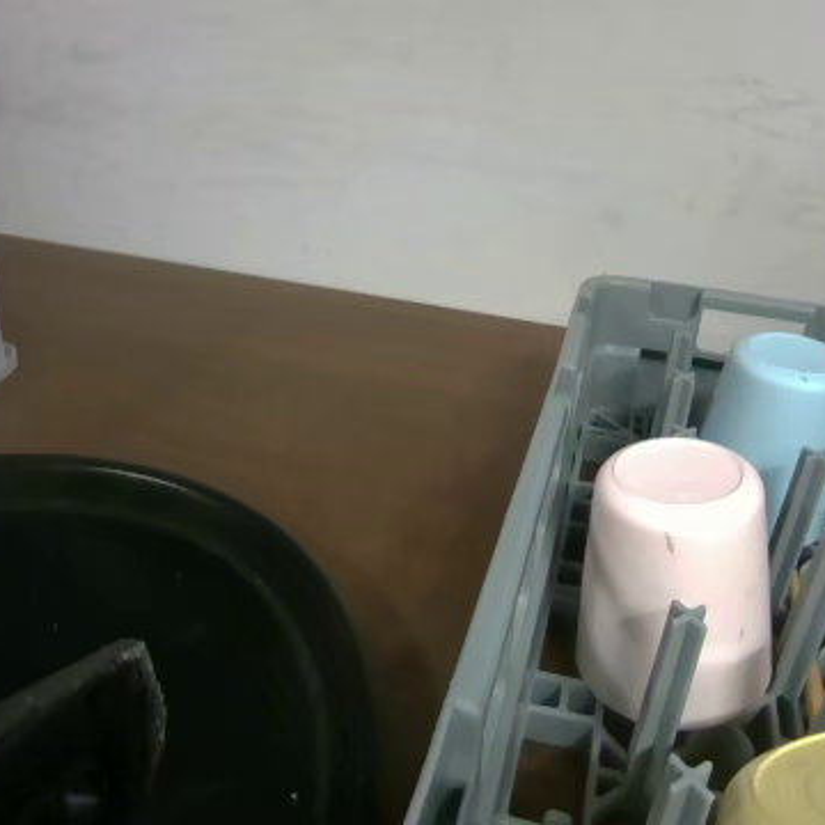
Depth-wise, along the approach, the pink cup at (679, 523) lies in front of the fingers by 129 millimeters.
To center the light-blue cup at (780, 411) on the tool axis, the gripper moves 117 millimeters to the right and 65 millimeters down.
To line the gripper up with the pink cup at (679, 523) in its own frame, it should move 53 millimeters to the right and 60 millimeters down.
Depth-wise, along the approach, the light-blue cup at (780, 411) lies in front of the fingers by 228 millimeters.
